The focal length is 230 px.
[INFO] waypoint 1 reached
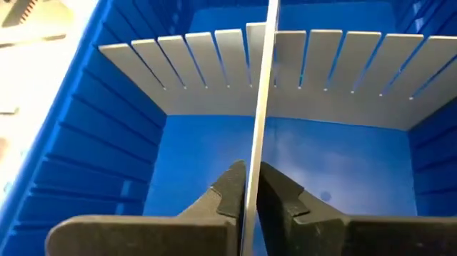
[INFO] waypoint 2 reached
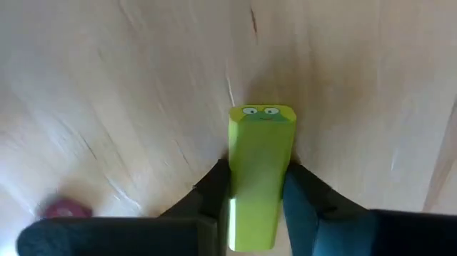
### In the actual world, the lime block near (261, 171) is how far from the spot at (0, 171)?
126 millimeters.

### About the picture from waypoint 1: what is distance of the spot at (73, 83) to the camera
232 millimeters.

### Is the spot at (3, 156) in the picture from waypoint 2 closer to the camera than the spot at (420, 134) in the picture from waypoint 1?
Yes.

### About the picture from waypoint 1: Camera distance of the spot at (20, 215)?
191 millimeters.

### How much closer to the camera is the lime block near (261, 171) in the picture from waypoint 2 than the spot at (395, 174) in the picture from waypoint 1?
195 millimeters.

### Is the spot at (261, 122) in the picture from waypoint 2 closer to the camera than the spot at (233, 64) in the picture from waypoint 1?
Yes.

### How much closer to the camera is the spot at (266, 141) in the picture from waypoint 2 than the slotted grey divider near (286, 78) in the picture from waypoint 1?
180 millimeters.

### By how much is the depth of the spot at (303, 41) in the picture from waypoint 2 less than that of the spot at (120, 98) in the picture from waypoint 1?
207 millimeters.

